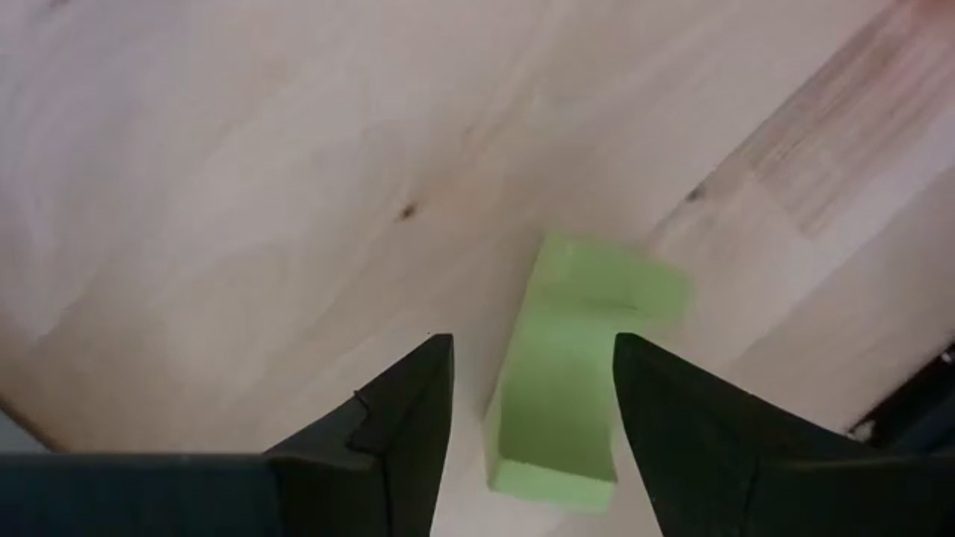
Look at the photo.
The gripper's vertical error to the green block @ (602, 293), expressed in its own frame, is 0.006 m up.
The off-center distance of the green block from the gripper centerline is 0.022 m to the right.
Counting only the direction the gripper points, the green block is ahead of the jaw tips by 0.023 m.
